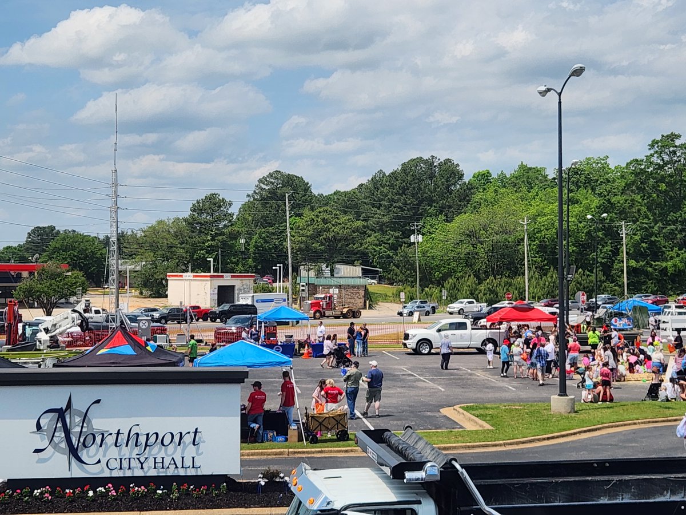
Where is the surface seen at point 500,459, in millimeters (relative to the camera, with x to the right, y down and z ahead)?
(3154, 4046, 15523)

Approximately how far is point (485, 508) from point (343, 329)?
49.3m

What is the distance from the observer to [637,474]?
278 inches

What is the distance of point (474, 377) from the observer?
29375 mm

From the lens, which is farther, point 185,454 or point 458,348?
point 458,348

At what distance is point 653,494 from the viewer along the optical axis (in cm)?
659

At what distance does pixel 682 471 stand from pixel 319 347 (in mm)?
30699

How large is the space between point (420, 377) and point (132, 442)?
59.9 feet

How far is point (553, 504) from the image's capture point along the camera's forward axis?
6.16 m

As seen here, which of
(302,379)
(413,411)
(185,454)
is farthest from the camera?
(302,379)

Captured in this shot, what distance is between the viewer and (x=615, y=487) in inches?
258

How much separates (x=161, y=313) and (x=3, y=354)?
1075 inches

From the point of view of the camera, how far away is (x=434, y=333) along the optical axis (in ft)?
125

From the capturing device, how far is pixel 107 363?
63.4 ft

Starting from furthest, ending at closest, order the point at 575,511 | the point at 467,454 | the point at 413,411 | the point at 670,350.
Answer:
the point at 670,350 → the point at 413,411 → the point at 467,454 → the point at 575,511

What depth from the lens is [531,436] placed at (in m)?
17.6

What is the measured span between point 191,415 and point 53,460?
2.10 m

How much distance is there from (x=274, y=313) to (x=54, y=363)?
15.4m

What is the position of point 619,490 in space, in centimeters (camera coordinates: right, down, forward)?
(234, 197, 656)

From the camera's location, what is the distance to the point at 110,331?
41156 mm

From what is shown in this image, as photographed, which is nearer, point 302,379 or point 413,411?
point 413,411

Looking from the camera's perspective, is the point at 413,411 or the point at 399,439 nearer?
the point at 399,439

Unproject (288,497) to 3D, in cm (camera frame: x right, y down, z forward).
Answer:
(-80, 351, 1136)
